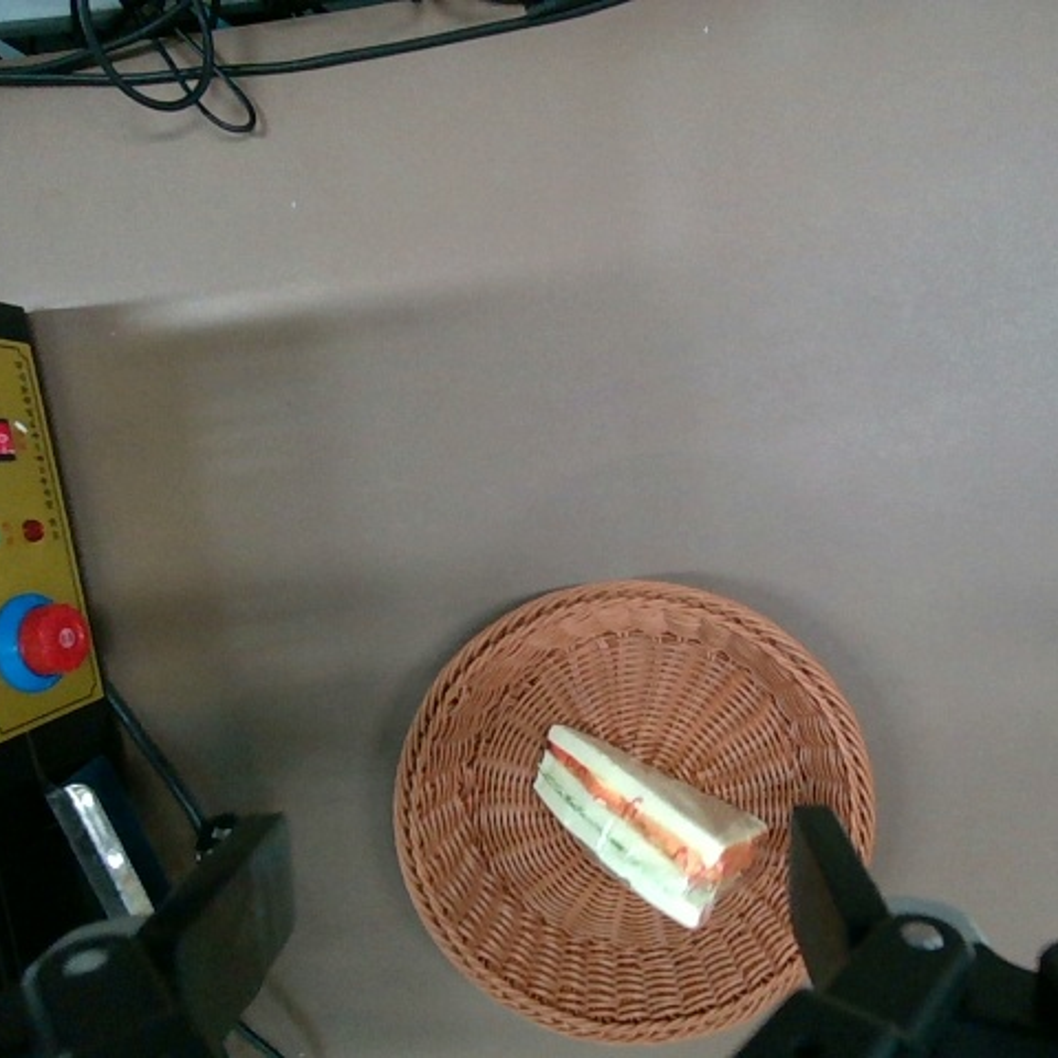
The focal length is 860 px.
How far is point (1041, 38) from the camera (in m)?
0.51
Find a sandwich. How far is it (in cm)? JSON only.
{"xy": [649, 823], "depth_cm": 46.4}
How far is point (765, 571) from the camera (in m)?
0.55
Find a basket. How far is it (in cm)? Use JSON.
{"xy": [470, 752], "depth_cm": 55.3}
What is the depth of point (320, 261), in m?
0.54
